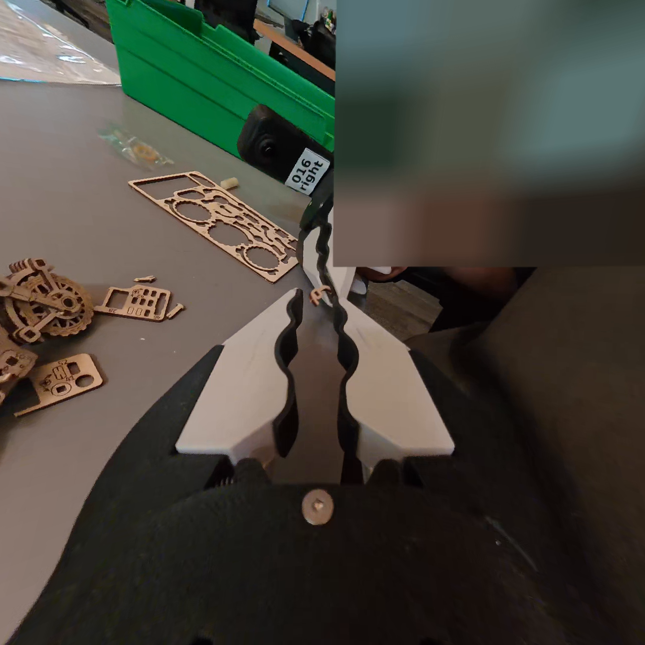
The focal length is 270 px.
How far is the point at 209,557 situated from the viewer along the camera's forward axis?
0.044 meters

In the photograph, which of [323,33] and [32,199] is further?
[323,33]

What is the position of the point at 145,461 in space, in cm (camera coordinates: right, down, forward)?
(-4.0, 3.1, 6.1)

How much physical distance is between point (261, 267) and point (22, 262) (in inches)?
6.08

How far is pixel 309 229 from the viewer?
25.9 centimetres

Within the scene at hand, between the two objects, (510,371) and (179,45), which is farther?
(179,45)

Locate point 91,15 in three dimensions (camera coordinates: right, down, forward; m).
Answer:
(-2.161, -2.871, 2.532)

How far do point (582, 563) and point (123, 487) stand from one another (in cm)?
16.3

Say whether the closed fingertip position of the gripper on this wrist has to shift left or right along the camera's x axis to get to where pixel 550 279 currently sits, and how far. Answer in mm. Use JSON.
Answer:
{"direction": "right", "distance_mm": 166}

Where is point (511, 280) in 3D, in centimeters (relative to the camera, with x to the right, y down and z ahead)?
(20.9, -4.7, 29.9)

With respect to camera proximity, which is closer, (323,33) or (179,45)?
(179,45)

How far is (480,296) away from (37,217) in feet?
1.376

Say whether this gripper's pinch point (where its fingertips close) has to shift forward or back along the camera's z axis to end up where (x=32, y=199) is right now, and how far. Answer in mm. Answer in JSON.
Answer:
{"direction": "forward", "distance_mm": 47}

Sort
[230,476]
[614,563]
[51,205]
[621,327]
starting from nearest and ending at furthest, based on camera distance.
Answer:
[230,476], [614,563], [621,327], [51,205]

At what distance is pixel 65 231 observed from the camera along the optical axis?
193mm

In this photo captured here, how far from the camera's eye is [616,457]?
0.370 feet

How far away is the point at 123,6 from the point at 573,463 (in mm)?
566

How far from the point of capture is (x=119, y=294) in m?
0.181

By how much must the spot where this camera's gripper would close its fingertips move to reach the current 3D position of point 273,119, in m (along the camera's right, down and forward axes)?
(-0.039, -0.147, 0.063)

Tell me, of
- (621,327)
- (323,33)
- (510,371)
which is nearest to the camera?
(621,327)

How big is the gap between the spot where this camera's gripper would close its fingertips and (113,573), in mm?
127

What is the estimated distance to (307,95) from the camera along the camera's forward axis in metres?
0.478

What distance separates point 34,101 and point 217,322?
0.318 m

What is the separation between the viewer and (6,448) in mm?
114

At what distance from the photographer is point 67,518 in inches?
4.31

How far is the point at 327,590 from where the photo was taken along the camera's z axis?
41 millimetres

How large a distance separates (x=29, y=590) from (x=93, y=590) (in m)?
0.103
